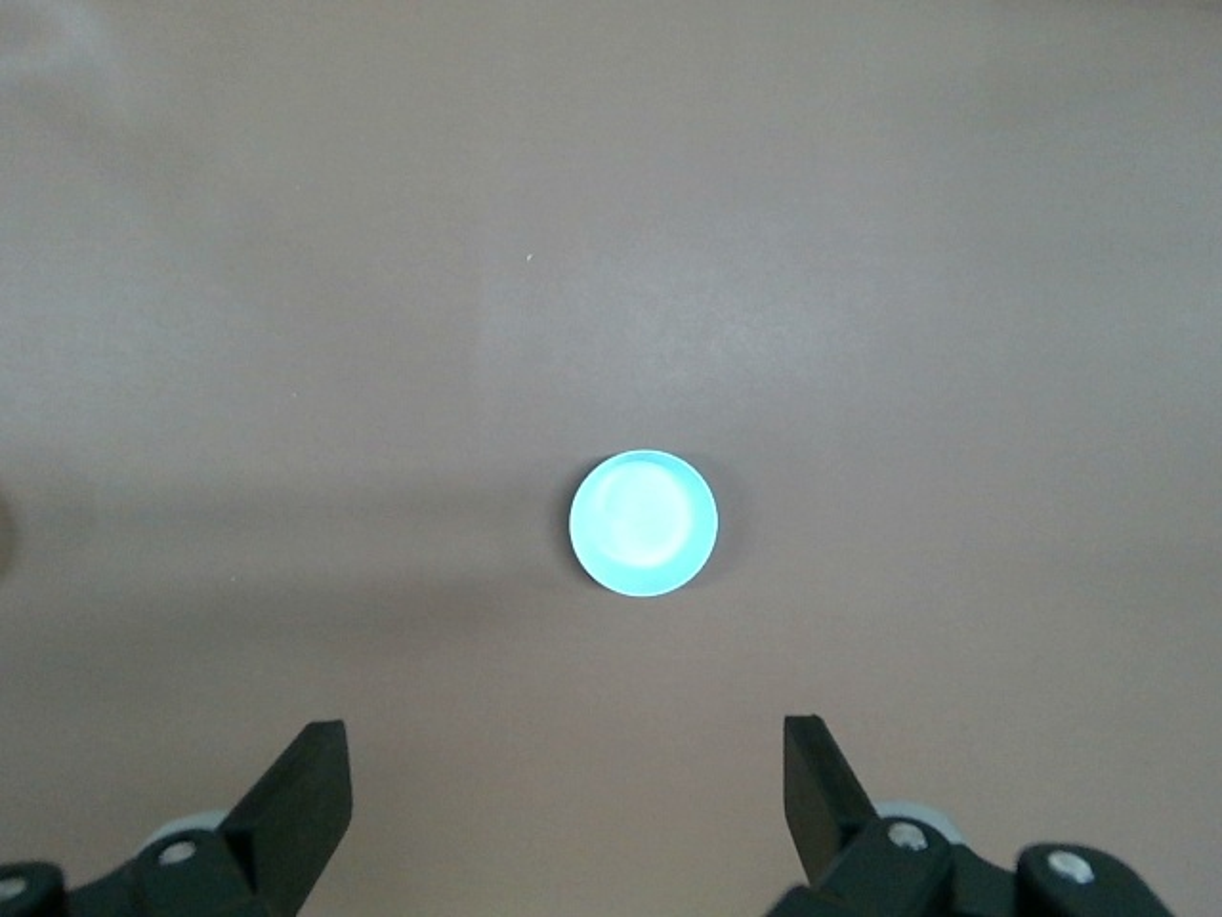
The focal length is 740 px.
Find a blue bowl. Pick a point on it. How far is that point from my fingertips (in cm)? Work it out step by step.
Where the fingertips would meet: pixel (567, 730), depth ~ 16.4 cm
Blue bowl: pixel (642, 520), depth ~ 62.1 cm
Ahead = object depth - fingertip depth = 62.1 - 16.4 = 45.7 cm
Right of the fingertips ~ 3.3 cm
Down from the fingertips ~ -1.0 cm
Straight-line distance = sqrt(ahead**2 + right**2 + down**2) = sqrt(45.7**2 + 3.3**2 + (-1.0)**2) = 45.8 cm
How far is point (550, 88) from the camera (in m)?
0.591
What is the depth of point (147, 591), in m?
0.602
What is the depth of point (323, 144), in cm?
58.3
